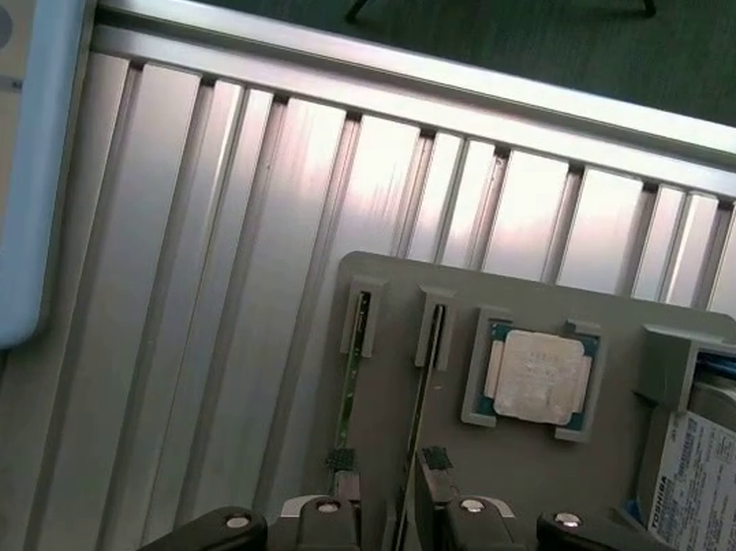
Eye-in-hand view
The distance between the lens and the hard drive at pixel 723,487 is 8 inches.
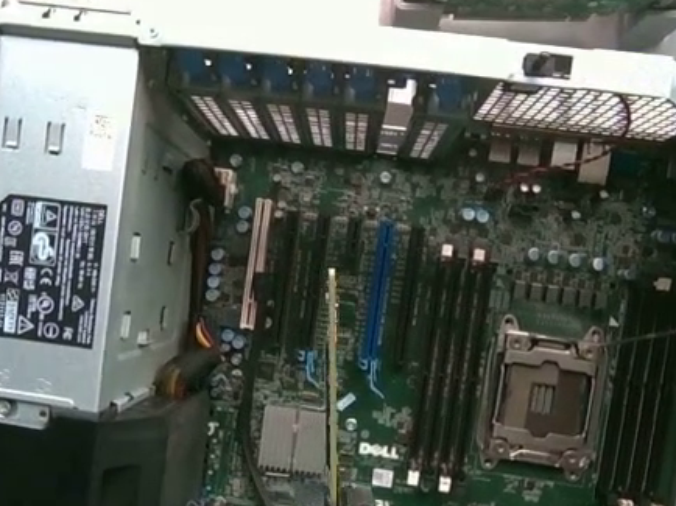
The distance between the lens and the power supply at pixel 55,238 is 11 inches.
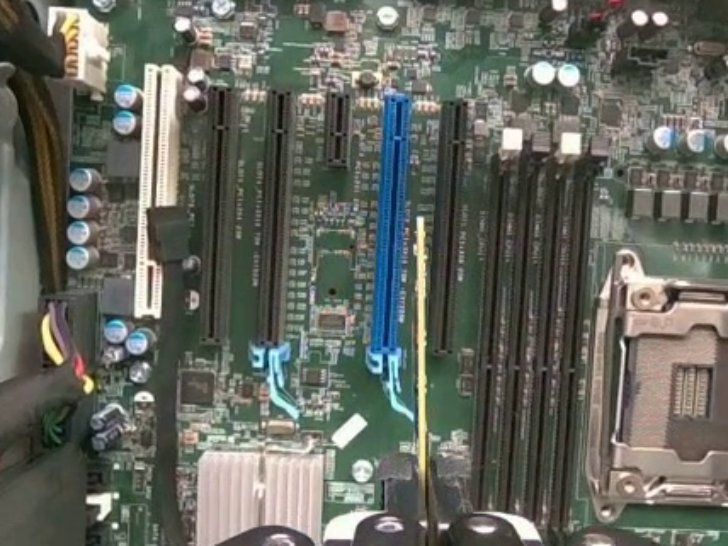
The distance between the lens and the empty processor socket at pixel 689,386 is 10 inches.
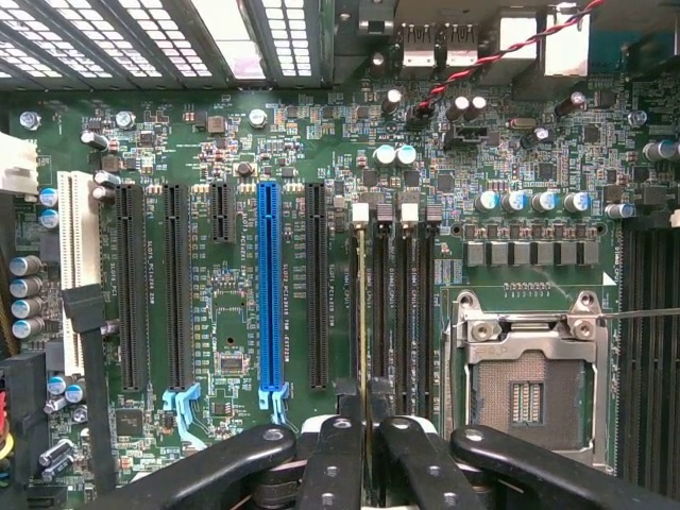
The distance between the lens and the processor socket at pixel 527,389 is 7 inches.
